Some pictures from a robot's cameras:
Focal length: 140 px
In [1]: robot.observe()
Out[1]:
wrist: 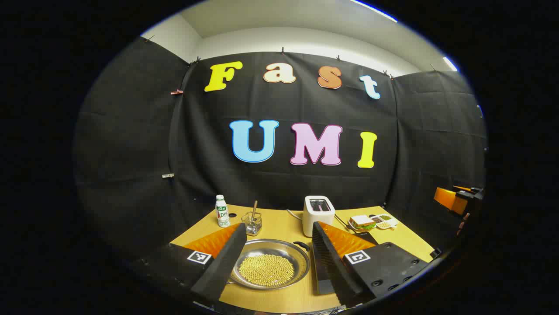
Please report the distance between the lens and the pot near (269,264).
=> It's 14.2 in away.
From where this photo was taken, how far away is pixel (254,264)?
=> The depth is 13.8 in.
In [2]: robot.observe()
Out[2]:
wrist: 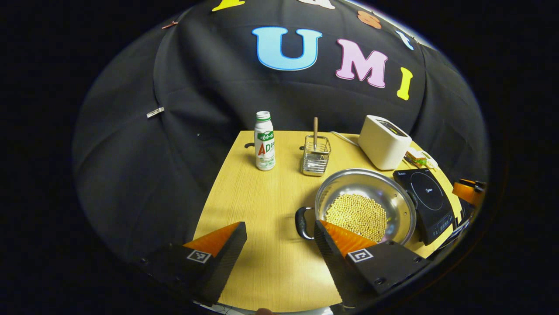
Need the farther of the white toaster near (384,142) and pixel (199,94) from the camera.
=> Probably pixel (199,94).
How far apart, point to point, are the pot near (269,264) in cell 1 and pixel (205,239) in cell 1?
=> About 16.6 in.
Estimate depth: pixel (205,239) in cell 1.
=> About 3.9 in from the camera.
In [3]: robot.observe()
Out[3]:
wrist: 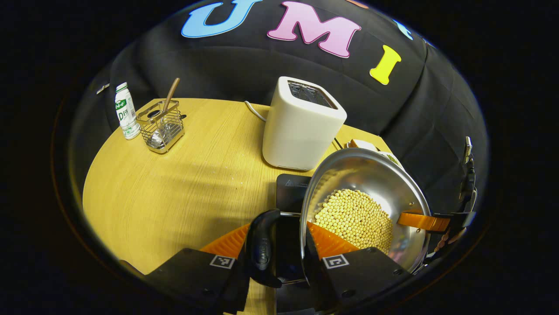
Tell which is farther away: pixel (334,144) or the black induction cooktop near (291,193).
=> Pixel (334,144).
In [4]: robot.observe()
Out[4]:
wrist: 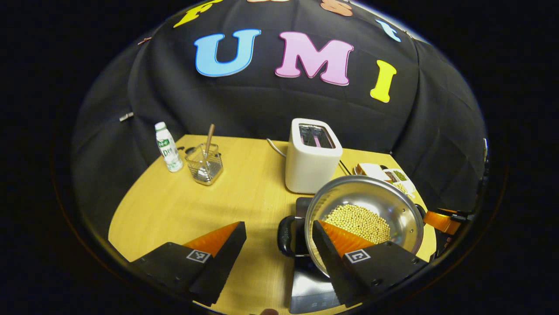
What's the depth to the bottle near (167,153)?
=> About 14.3 in from the camera.
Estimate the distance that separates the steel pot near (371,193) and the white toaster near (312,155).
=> About 7.2 in apart.
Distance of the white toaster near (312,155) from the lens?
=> Roughly 12.4 in.
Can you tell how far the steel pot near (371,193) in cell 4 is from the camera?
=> The depth is 10.9 in.
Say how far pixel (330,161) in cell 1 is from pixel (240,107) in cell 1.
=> The distance is about 30.6 in.
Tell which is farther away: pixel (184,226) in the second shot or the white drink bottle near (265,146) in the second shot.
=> Pixel (184,226) in the second shot, by depth.
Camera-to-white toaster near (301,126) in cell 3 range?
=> It's roughly 8.7 in from the lens.
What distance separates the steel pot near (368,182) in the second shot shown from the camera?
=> Roughly 13.8 in.
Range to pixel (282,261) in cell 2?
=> Estimated at 8.3 in.
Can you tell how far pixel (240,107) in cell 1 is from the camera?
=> Around 36.2 in.
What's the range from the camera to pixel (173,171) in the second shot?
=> Close to 23.4 in.
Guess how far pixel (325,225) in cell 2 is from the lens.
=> I'd say 4.9 in.
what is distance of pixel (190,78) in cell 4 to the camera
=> About 18.7 in from the camera.
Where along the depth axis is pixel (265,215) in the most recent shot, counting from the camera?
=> Close to 13.2 in.
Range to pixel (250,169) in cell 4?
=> That's 18.7 in.
